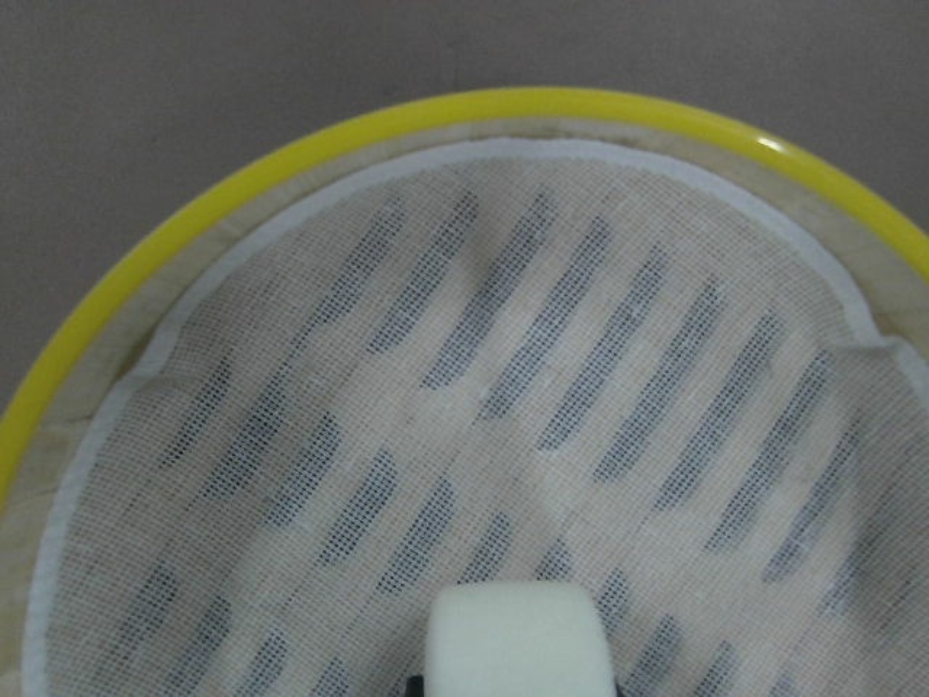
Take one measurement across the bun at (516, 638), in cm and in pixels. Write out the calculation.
Physical size ≈ 3.4 cm
Endpoints: (427, 638), (606, 638)
Size in pixels = 606 − 427 = 179 px
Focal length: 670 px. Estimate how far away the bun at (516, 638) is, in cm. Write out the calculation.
Depth = focal length × physical size ÷ size in pixels = 670 × 3.4 ÷ 179 = 12.7 cm
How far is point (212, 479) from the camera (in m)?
0.165
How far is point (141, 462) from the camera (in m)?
0.160
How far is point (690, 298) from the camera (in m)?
0.175
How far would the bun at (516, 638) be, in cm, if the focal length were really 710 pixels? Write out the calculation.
Depth = focal length × physical size ÷ size in pixels = 710 × 3.4 ÷ 179 = 13.5 cm
